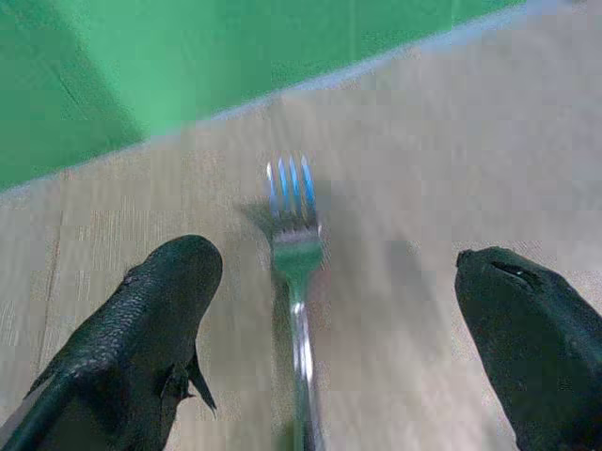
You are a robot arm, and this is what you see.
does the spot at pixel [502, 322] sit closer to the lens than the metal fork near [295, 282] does yep
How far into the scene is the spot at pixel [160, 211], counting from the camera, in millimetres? 251 millimetres
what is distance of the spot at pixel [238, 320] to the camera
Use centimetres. 19.6 centimetres
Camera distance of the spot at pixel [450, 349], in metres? 0.170 metres
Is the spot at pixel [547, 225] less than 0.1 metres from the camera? nope
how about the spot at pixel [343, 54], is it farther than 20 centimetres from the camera yep
